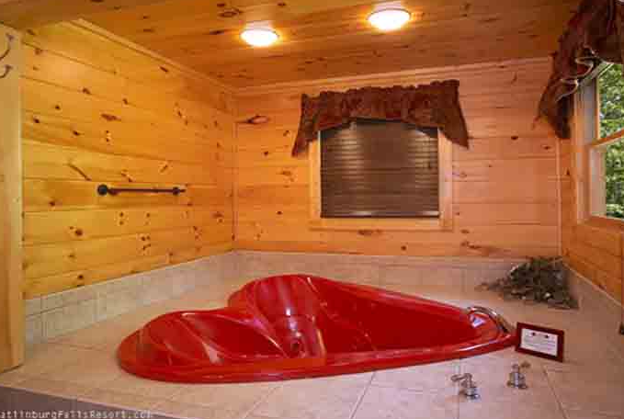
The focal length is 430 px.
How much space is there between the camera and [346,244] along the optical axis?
3384mm

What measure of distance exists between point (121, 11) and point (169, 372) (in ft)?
5.59

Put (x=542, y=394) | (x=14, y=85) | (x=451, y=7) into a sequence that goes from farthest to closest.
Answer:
1. (x=451, y=7)
2. (x=14, y=85)
3. (x=542, y=394)

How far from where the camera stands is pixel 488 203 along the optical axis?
3.06 meters

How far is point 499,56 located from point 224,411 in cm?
270

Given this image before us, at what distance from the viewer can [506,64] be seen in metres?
2.98

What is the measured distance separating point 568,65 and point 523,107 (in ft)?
2.66

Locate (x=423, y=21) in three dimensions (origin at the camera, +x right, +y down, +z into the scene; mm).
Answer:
(586, -991, 2269)

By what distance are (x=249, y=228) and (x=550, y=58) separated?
253 cm

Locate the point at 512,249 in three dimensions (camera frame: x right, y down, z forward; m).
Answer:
(1.40, 0.28, 3.03)

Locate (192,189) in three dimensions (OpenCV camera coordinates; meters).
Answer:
(-0.86, -0.14, 3.09)

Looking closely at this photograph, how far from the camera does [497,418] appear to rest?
1280mm

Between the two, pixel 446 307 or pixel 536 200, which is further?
pixel 536 200

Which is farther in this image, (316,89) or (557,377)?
(316,89)

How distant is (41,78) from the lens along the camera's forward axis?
6.53 ft

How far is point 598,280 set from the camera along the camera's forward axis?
87.1 inches

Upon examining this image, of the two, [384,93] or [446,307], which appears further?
[384,93]

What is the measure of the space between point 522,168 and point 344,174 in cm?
127

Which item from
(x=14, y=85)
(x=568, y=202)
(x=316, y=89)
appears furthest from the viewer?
(x=316, y=89)

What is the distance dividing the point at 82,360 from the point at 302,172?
2.11m

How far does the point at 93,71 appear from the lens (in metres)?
2.27

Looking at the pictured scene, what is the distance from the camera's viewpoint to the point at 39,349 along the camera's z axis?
6.30 feet

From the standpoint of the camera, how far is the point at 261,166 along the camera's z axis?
358 cm
